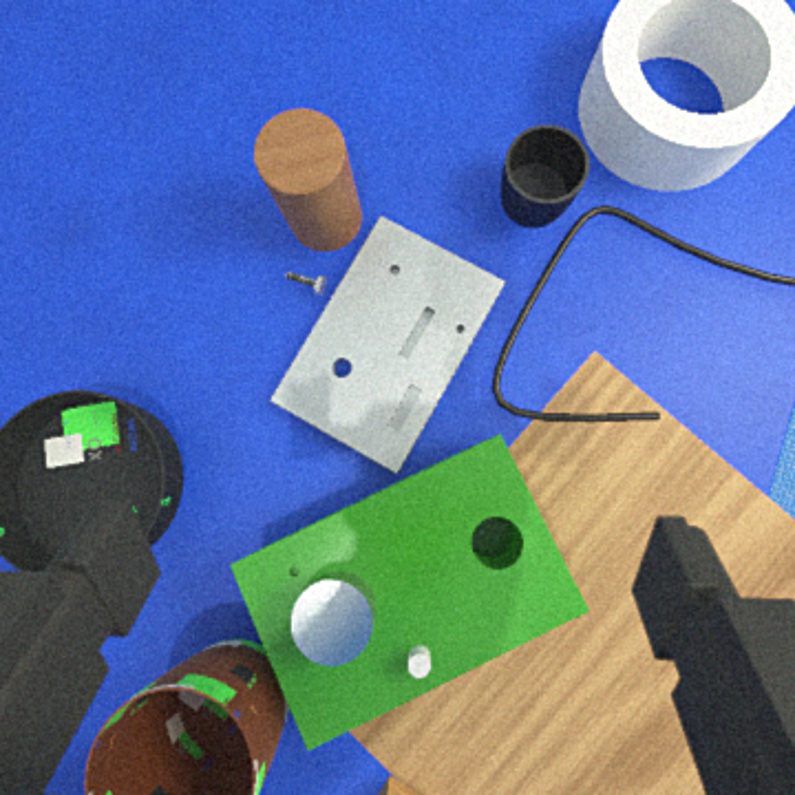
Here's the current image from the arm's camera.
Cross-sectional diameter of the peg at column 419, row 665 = 10 mm
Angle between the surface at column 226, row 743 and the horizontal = 0°
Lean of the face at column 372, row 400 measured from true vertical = 90°
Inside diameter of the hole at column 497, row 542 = 26 mm
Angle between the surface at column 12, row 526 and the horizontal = 85°
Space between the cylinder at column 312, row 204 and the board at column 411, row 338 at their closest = 10 mm
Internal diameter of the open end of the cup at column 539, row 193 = 44 mm
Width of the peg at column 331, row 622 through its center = 38 mm
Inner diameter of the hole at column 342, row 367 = 13 mm
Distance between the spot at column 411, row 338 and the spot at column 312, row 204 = 98 mm
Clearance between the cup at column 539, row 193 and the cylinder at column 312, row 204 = 88 mm
